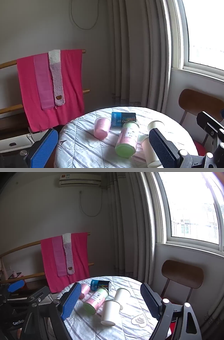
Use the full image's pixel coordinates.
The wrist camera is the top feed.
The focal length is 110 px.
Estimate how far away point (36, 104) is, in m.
0.98
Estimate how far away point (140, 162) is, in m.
0.29
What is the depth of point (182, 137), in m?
0.35
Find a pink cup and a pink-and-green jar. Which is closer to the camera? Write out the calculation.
Pink cup: pixel (102, 128), depth ~ 39.9 cm
Pink-and-green jar: pixel (127, 141), depth ~ 30.7 cm
Comparison: 30.7 < 39.9
Answer: pink-and-green jar
